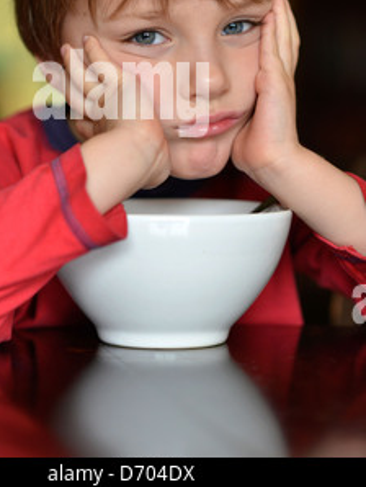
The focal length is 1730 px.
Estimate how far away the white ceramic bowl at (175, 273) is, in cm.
97.0
